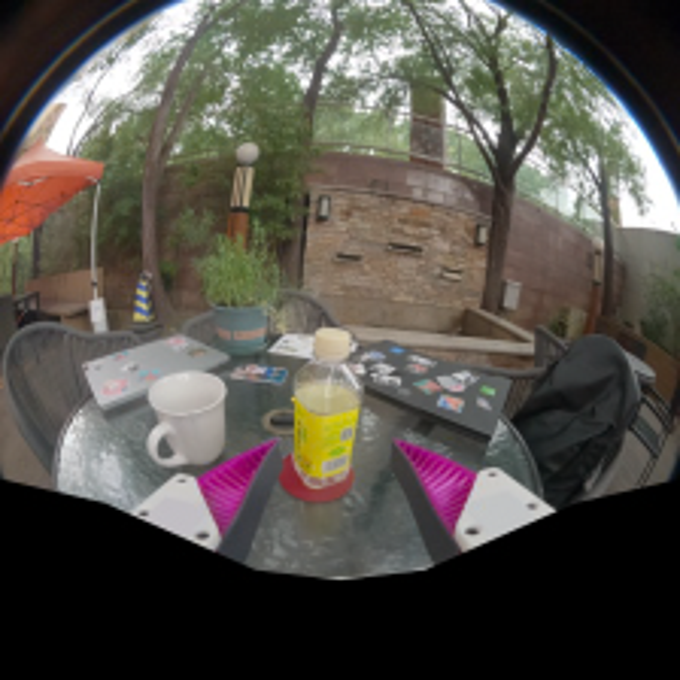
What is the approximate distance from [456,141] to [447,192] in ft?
3.05

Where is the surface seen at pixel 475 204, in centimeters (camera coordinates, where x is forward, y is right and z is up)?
(298.6, 184.6, 184.9)

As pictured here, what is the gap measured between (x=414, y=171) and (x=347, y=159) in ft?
2.85

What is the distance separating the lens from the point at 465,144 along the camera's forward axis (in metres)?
2.68

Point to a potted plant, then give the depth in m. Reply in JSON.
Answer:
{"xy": [238, 286], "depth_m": 0.541}

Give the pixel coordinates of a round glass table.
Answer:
(113, 450)

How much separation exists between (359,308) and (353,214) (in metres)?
1.18

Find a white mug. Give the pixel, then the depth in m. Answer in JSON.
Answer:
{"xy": [189, 417], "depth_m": 0.223}

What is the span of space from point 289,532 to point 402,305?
3.34 meters

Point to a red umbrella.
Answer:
(37, 189)

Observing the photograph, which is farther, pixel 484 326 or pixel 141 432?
pixel 484 326

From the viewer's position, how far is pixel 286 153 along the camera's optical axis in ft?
7.51

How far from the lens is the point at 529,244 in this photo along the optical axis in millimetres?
3150

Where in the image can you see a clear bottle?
(326, 417)

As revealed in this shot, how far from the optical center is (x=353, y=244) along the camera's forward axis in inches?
121.18

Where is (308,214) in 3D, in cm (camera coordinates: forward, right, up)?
(290.3, -40.0, 148.3)

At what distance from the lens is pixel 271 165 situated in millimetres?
2317

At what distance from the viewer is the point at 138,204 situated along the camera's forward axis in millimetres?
2198

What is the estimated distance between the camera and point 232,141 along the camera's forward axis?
221.9 cm

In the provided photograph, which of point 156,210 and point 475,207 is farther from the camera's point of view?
point 475,207

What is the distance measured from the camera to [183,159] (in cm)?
221.0

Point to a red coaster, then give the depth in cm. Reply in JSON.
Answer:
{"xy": [320, 493], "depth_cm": 24.0}

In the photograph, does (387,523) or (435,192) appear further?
(435,192)
